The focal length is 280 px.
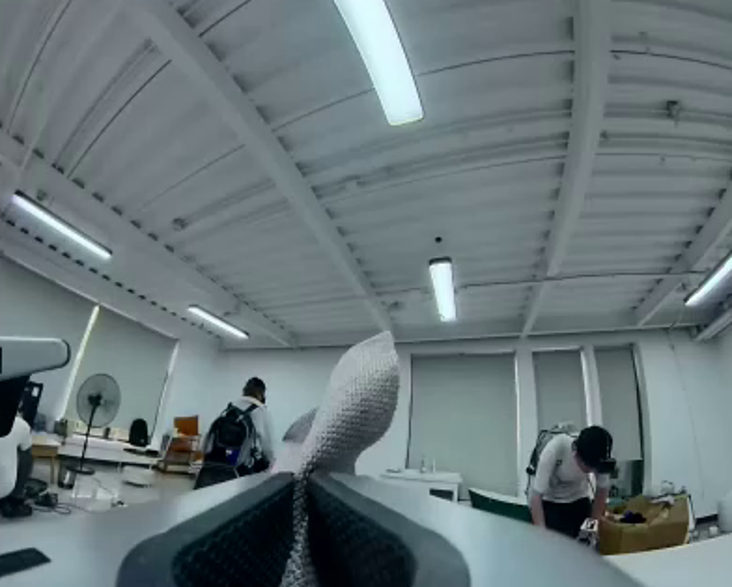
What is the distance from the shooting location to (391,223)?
244.7cm

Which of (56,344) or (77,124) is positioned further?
(77,124)

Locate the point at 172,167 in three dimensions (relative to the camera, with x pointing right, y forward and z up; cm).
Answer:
(-143.8, 180.4, 104.4)

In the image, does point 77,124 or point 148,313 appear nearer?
point 77,124

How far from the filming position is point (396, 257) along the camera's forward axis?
2873 mm

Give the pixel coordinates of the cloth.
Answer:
[338,414]

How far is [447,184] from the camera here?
206.4cm

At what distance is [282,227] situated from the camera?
248.9 cm

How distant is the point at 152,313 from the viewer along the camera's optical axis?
4010 millimetres

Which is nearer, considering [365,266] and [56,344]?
[56,344]

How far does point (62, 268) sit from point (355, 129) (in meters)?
4.401

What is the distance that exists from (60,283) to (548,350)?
23.560 ft

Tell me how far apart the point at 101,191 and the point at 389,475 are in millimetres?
4492

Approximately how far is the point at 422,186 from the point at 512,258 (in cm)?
130.5

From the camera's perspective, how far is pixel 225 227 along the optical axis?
96.88 inches

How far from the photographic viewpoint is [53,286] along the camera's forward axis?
2572mm

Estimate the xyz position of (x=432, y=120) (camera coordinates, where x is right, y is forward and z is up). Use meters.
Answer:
(0.428, 1.637, 1.042)

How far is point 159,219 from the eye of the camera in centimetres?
229.0
